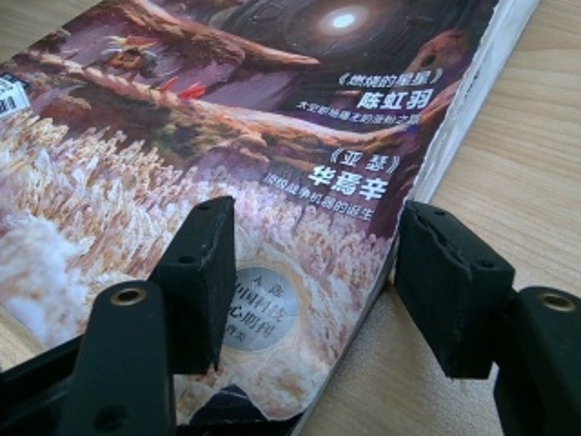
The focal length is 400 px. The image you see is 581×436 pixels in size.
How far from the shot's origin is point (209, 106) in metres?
0.146

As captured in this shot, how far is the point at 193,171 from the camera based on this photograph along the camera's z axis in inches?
4.78

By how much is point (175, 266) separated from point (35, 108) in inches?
4.99

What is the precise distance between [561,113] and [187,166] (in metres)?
0.137

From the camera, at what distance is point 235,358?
8.6 cm

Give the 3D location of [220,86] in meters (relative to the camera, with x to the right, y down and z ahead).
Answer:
(-0.028, -0.052, 0.155)

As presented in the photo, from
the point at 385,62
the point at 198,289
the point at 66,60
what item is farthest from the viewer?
the point at 66,60

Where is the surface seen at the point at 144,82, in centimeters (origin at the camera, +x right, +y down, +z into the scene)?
(-6.0, -5.6, 16.1)

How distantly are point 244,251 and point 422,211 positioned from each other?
4.4cm

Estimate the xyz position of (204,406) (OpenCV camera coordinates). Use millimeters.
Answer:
(-18, 39, 81)

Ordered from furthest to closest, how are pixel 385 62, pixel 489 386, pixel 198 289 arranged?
1. pixel 385 62
2. pixel 489 386
3. pixel 198 289

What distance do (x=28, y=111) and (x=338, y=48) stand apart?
4.95 inches

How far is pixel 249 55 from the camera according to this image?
16.6cm

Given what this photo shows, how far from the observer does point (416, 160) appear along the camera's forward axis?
0.108 metres

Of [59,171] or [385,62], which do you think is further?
[385,62]

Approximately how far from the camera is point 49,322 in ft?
0.359

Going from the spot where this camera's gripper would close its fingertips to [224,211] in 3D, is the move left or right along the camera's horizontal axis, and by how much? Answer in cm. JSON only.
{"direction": "left", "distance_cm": 2.2}

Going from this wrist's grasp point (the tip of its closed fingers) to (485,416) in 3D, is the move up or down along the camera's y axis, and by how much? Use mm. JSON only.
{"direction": "down", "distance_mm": 41}

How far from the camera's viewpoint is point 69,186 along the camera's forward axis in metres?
0.121

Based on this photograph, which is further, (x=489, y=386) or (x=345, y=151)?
(x=345, y=151)

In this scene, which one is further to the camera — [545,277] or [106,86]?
[106,86]

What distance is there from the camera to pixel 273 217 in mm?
104

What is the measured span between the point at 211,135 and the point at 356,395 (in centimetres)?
9.1

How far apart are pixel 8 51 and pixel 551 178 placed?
0.244 m

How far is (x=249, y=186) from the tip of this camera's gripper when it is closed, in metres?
0.025

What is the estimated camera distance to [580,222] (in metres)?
0.121

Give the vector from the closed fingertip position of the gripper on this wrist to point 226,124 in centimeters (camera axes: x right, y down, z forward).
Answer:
(-2.9, -3.9, 2.4)
